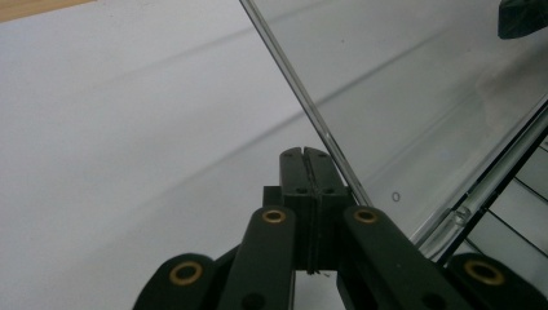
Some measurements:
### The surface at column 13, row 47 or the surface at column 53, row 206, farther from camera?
The surface at column 13, row 47.

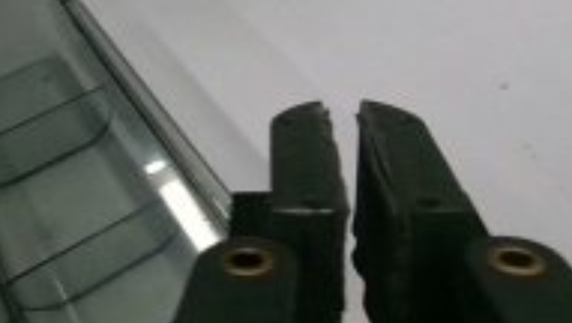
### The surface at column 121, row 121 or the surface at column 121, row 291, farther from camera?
The surface at column 121, row 121.

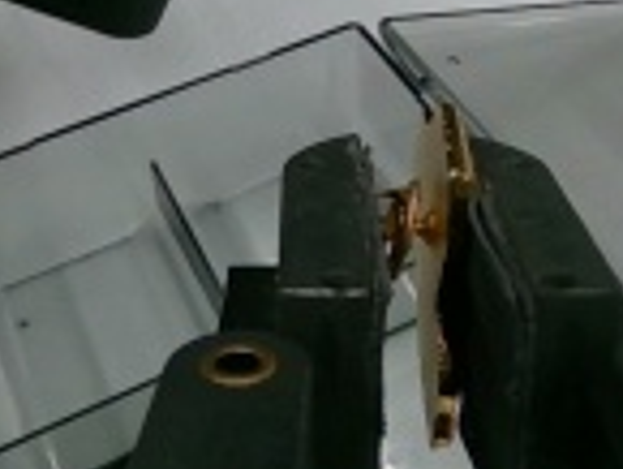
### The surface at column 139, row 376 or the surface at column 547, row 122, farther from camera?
The surface at column 547, row 122.

